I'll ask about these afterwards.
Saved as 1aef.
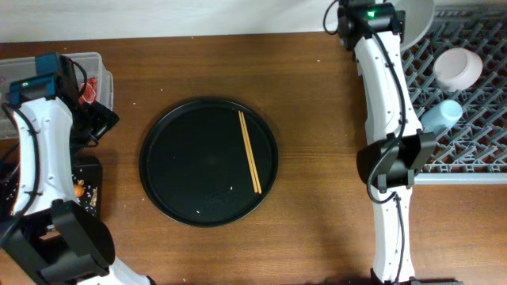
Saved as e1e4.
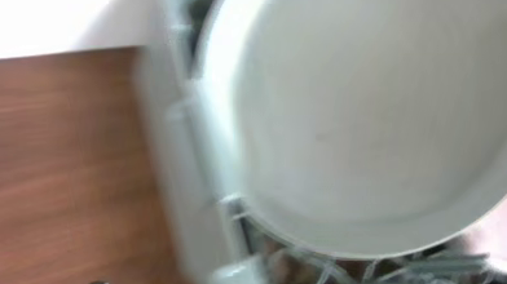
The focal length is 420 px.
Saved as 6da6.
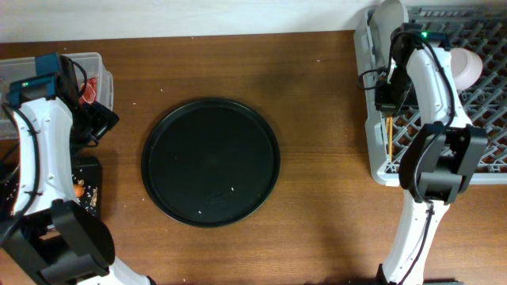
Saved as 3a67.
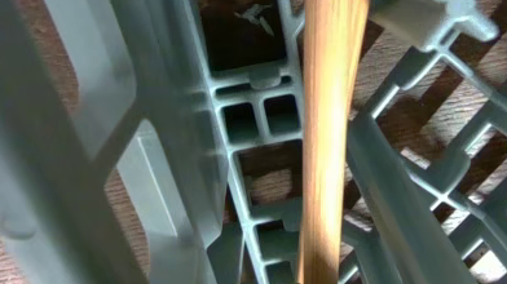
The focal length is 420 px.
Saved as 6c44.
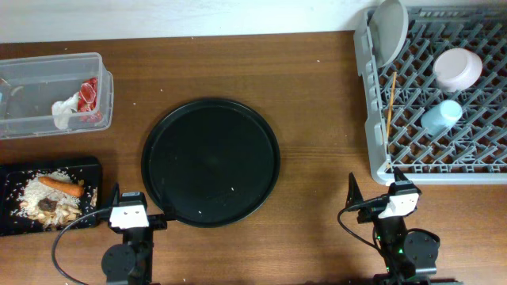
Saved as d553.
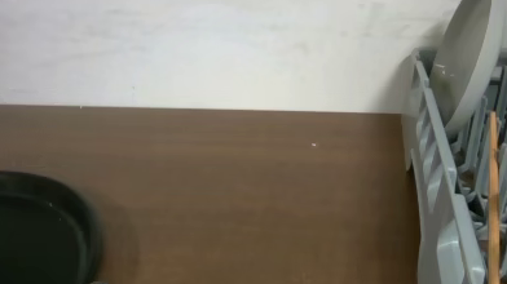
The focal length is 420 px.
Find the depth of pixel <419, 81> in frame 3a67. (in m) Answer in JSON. {"estimate_m": 0.149}
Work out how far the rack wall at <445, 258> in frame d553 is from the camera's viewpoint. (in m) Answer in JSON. {"estimate_m": 0.231}
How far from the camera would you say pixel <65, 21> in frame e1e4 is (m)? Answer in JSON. {"estimate_m": 0.263}
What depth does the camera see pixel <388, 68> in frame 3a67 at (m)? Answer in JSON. {"estimate_m": 0.145}
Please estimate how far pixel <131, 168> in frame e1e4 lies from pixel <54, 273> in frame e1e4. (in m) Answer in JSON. {"estimate_m": 0.080}
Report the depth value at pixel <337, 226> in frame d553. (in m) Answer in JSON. {"estimate_m": 0.390}
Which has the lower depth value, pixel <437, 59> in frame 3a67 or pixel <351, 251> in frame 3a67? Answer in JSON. {"estimate": "pixel <437, 59> in frame 3a67"}
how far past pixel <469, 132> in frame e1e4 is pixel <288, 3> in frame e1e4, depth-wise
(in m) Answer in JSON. {"estimate_m": 0.039}
